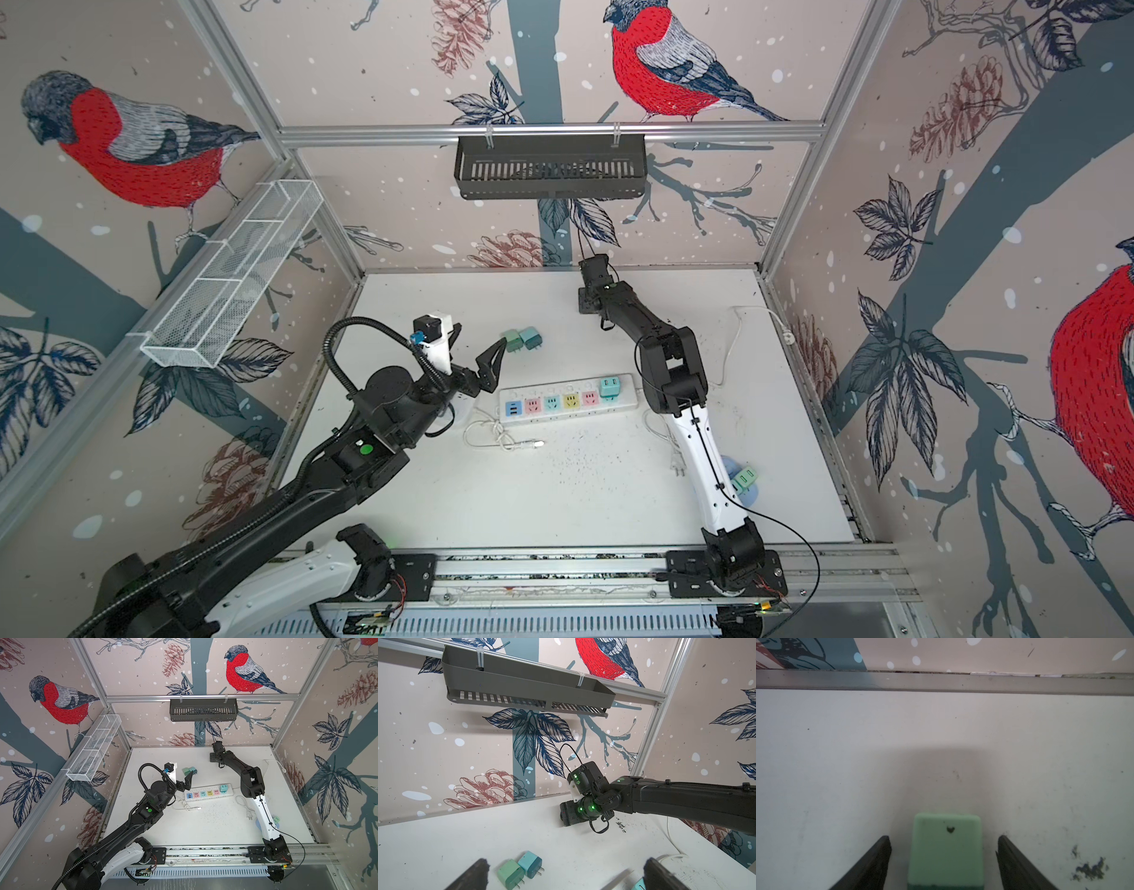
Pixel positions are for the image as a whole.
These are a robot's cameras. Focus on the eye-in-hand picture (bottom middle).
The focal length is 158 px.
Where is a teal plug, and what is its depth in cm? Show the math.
Position in the image: (530, 863)
Edges: (522, 857), (540, 873)
Span in pixels = √((540 - 522)² + (873 - 857)²) = 24 px
Actual span ≈ 6.0 cm
Depth = focal length × actual span / span in pixels = 158 × 6.0 / 24 = 39.5 cm
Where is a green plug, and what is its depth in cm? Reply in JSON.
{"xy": [510, 873], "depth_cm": 34.7}
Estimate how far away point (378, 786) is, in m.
0.423
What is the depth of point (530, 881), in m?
0.364
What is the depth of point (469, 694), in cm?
31.2
